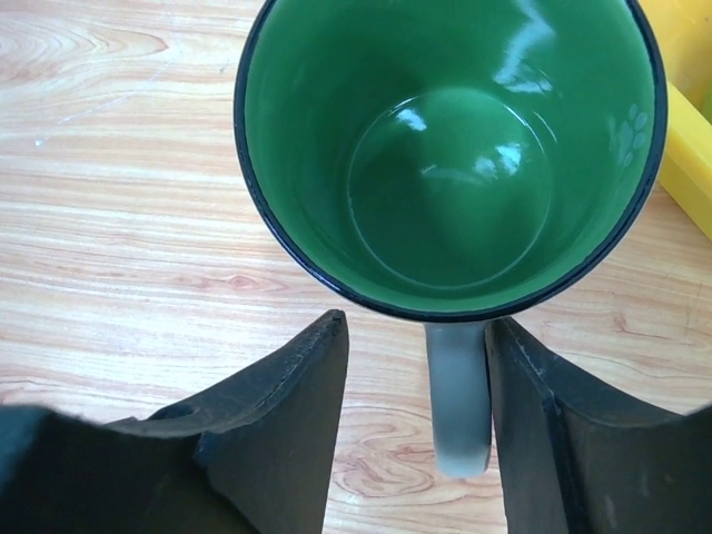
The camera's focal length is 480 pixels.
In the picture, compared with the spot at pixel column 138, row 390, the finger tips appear higher.
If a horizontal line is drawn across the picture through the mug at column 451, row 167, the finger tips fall below it.
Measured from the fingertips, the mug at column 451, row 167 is 0.057 m away.
